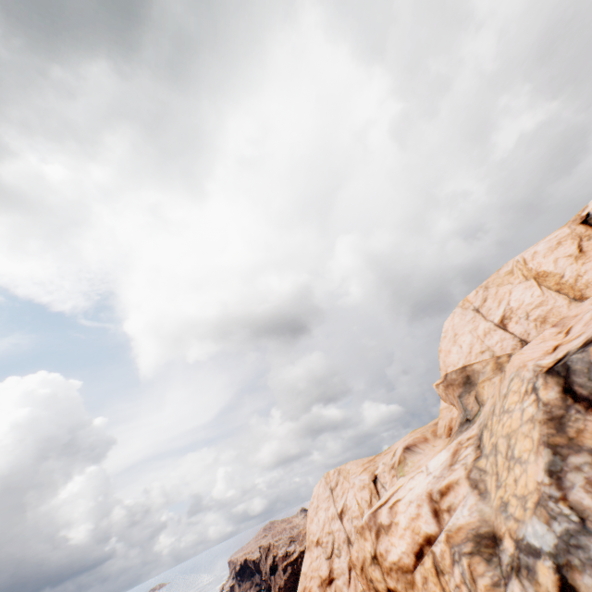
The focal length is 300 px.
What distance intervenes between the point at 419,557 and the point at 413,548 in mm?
458

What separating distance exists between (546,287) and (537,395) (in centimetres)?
2186

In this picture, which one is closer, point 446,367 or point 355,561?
point 355,561

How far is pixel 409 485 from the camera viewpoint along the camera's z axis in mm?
18016

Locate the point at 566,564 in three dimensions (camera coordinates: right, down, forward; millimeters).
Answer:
(8262, 8206, 9039)

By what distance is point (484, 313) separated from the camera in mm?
36688

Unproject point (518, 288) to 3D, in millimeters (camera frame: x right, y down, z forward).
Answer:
(24637, -871, 32781)

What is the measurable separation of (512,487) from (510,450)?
1.37 metres

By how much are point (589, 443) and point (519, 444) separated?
7.82 ft

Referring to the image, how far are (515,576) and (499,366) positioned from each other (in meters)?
22.4

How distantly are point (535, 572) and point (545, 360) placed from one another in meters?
7.84

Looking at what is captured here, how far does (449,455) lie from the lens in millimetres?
17453

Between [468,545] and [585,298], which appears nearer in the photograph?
[468,545]

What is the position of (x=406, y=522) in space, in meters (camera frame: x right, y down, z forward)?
(6.26, 12.80, 16.75)

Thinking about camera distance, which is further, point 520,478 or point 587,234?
point 587,234

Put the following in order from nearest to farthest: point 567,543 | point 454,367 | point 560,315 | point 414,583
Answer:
point 567,543 → point 414,583 → point 560,315 → point 454,367

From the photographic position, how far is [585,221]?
2506 cm

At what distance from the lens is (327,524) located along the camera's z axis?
4897cm

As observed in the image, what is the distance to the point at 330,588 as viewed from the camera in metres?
44.1

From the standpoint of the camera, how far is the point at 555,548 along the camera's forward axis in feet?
31.2

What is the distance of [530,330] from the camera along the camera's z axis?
99.2ft

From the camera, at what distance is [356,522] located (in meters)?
43.4

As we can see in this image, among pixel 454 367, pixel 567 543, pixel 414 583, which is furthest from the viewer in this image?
pixel 454 367
